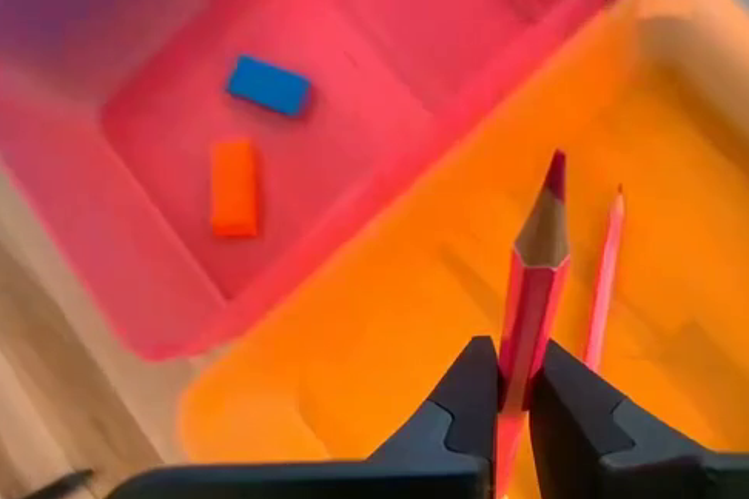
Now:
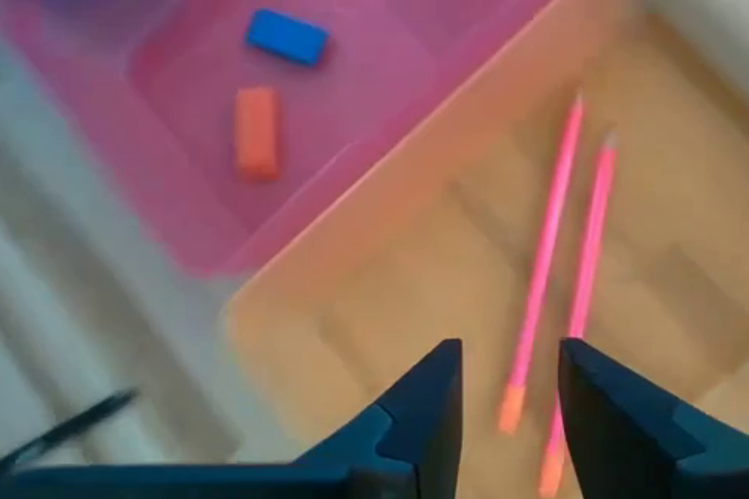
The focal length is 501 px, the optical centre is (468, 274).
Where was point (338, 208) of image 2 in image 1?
[315, 289]
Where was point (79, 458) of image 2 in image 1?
out of view
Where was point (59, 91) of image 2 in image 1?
[9, 153]
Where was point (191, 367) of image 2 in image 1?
[158, 446]
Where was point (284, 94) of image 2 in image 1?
[264, 148]
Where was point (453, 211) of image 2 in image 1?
[447, 279]
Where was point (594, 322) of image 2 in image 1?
hidden
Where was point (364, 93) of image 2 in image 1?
[351, 147]
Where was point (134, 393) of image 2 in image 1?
[93, 472]
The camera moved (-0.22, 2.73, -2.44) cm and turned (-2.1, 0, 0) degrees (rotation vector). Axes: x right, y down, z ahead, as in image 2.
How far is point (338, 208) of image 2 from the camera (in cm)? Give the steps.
Same point in image 1: (315, 289)
Lens distortion: small
With the camera's turn undone = (315, 289) rotated by (2.1, 0, 0) degrees = (315, 271)
Shift in y = 271 - 208 = 63 px
Pixels from centre = 271 - 274 = -3 px
Depth = (focal length * move down - pixels from centre * move ahead) / shift = (501 * 2.73 - (-3) * (-2.44)) / 63 = (1367.73 - 7.32) / 63 = 1360.41 / 63 = 21.6 cm
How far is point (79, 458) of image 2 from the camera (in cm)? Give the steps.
Same point in image 1: out of view, so can't triangulate
Estimated depth: about 29.5 cm
